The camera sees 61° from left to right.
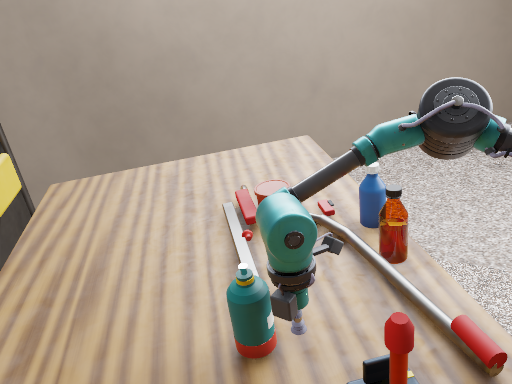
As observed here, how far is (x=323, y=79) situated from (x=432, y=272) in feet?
8.106

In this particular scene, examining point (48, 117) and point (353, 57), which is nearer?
point (48, 117)

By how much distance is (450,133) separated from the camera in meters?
0.570

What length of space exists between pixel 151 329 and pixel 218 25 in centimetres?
242.7

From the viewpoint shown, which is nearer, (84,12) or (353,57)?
(84,12)

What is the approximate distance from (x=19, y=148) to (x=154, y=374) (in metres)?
2.682

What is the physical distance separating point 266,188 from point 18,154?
243.9 centimetres

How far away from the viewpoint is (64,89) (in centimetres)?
280.4

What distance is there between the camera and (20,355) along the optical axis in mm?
780

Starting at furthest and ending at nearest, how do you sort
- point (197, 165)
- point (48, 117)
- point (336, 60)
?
point (336, 60)
point (48, 117)
point (197, 165)

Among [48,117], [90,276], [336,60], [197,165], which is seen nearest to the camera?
[90,276]

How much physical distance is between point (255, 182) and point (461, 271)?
1240mm

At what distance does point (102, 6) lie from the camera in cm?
265.1

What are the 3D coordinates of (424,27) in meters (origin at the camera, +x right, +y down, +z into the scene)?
(1.200, -1.171, 3.091)

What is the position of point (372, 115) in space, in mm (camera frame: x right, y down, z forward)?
(885, -581, 3296)

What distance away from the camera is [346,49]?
304.9 centimetres

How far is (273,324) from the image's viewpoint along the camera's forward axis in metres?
0.697

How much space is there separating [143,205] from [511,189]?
7.502 feet

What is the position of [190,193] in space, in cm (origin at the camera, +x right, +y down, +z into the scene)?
(-19.6, 0.4, 129.8)

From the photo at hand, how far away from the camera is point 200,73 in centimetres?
292.6

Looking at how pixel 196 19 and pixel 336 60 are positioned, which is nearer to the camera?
pixel 196 19

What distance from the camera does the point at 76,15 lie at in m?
2.644

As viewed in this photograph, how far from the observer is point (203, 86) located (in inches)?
116.74
